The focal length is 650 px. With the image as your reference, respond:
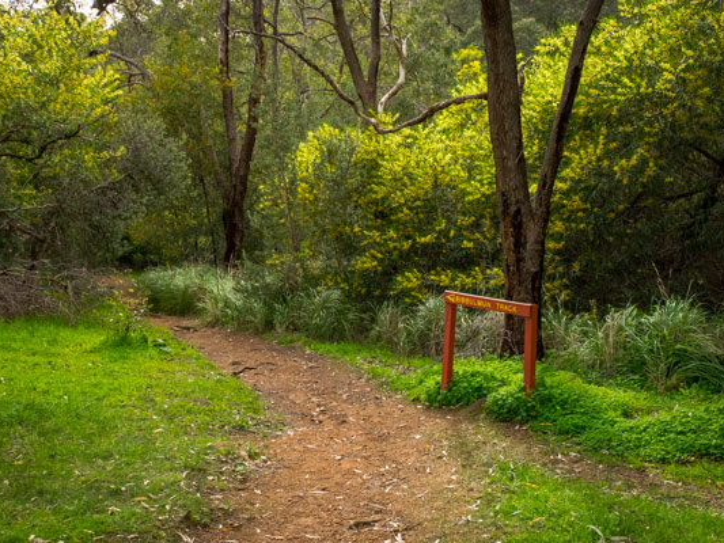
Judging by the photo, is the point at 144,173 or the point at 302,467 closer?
the point at 302,467

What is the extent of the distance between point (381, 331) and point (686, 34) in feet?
19.2

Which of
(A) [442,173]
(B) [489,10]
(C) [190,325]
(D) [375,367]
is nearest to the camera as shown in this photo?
(B) [489,10]

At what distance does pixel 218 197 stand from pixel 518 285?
13600 mm

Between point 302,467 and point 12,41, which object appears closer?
point 302,467

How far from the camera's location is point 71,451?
517 cm

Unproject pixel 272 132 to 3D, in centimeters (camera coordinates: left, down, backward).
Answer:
(178, -276, -1286)

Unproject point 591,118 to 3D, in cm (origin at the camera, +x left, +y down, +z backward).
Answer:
(-322, -214, -905)

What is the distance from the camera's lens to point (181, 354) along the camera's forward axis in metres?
9.32

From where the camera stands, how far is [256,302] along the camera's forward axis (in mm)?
11820

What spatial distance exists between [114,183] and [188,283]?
261cm

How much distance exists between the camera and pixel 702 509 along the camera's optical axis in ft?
13.6

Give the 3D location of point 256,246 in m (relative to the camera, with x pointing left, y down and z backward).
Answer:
(3.15, -0.75, -19.33)

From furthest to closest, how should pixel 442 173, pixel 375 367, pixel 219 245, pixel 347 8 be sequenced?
pixel 347 8 > pixel 219 245 > pixel 442 173 > pixel 375 367

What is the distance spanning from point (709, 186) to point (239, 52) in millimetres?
13868

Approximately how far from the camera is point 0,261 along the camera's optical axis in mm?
10710

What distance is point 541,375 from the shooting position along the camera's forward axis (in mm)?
6515

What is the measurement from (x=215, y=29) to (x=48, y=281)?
1012cm

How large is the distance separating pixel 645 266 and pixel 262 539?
22.8 feet

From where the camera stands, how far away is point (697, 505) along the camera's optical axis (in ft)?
13.8

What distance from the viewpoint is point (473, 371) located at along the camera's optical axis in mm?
6905

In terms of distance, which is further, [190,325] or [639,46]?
[190,325]

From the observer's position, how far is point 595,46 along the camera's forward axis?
31.9ft
